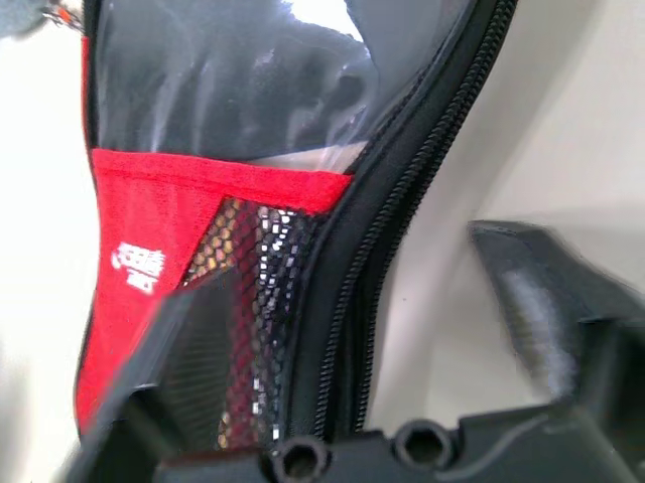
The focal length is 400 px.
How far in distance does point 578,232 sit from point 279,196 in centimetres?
7.3

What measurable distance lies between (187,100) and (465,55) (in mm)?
91

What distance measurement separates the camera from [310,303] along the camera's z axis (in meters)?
0.099

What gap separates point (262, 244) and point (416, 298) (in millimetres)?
45

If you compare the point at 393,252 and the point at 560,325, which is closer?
the point at 560,325

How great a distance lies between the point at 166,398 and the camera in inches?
2.59

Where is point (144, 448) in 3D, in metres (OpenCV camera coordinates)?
(-0.028, 0.033, 0.063)

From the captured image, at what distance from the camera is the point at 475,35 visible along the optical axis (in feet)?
0.282

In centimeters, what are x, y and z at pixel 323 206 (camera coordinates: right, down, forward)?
(0.1, -0.8, 9.7)

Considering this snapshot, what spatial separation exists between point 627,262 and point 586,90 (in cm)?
4.2

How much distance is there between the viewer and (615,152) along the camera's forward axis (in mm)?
92

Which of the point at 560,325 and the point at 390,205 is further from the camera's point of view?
the point at 390,205

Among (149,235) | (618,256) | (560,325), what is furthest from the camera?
(149,235)

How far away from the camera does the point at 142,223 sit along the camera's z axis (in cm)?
13.9

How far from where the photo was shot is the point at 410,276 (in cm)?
11.1

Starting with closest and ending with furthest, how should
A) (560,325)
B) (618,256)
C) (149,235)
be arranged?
(560,325)
(618,256)
(149,235)

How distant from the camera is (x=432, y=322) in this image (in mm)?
107

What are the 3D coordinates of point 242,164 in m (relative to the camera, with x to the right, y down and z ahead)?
(-0.021, -0.022, 0.113)

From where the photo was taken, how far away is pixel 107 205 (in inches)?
5.99

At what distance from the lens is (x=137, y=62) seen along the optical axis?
0.148 metres

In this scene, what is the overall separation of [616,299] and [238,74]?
0.369 feet

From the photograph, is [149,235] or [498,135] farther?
[149,235]

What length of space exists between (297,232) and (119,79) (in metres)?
0.108
